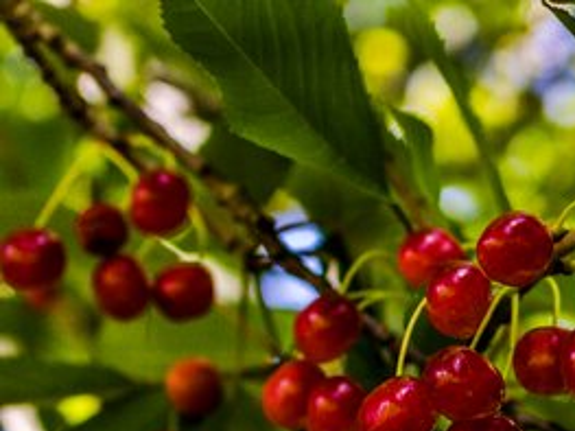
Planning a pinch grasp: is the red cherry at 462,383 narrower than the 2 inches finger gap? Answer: yes
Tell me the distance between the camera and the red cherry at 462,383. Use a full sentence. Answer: Relative to the camera, the red cherry at 462,383 sits at a depth of 16.1 inches.
